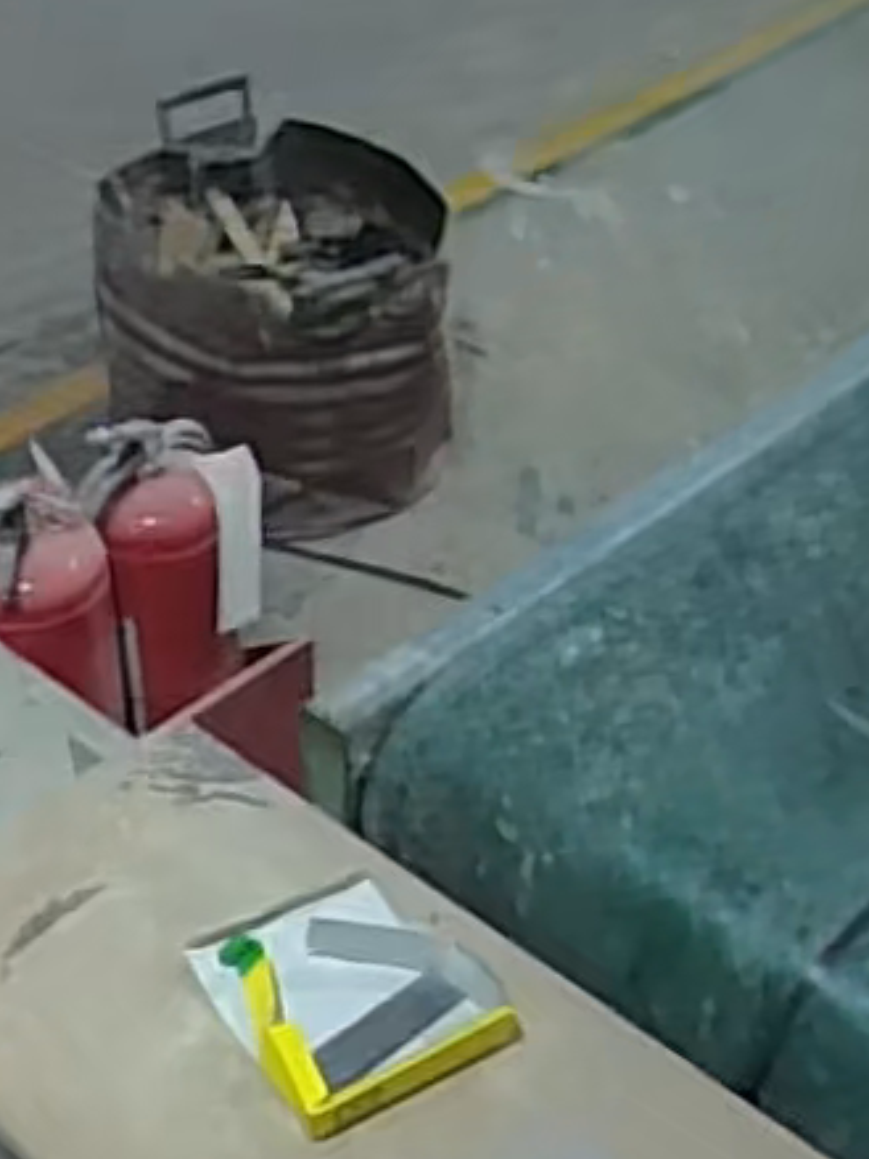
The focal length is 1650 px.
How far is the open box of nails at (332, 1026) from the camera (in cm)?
85.3
